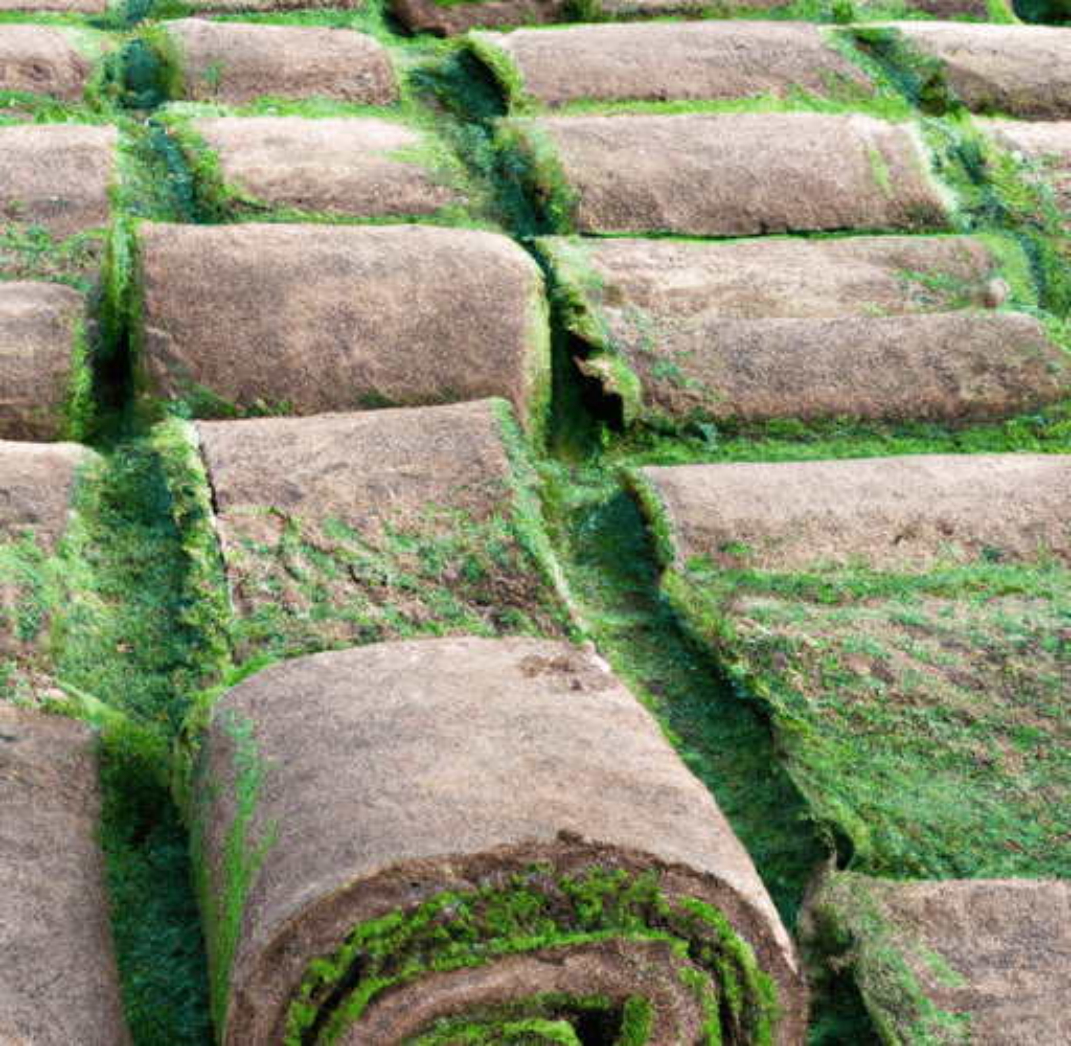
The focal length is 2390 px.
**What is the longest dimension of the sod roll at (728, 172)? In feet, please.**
1.8 ft

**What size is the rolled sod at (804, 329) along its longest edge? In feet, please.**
2.0 ft

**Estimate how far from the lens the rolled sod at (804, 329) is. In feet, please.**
9.6 ft

